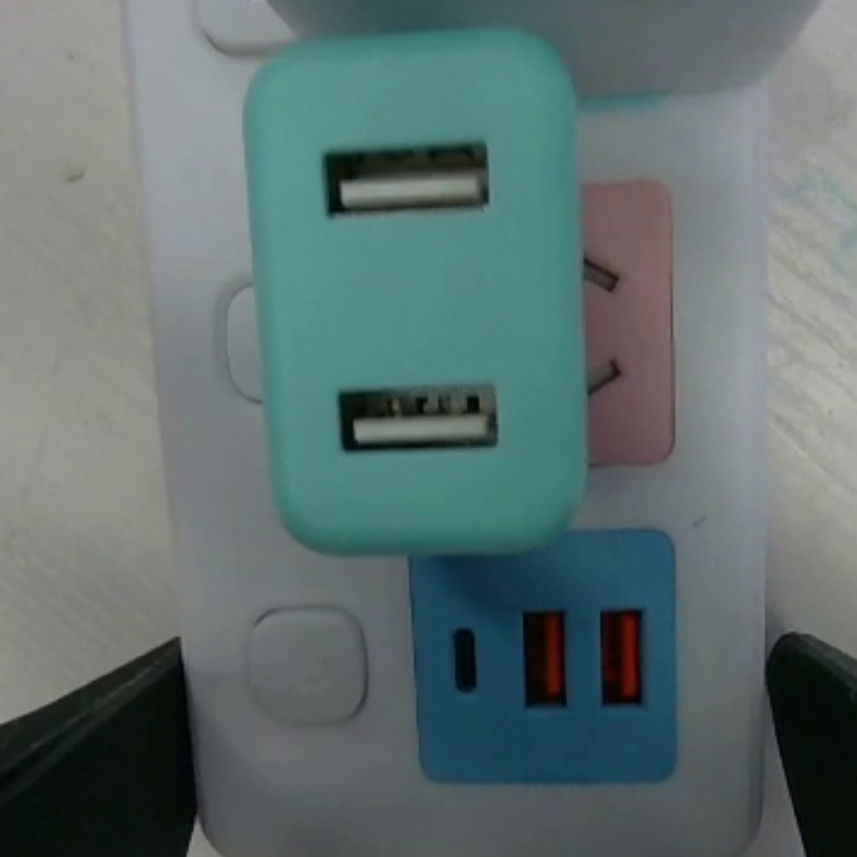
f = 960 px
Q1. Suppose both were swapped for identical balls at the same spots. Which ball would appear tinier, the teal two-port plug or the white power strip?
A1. The white power strip

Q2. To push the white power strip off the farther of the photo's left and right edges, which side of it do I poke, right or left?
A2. Left

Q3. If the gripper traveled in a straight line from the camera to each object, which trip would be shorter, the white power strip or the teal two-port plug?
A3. The teal two-port plug

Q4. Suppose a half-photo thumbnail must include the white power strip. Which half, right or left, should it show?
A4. Left

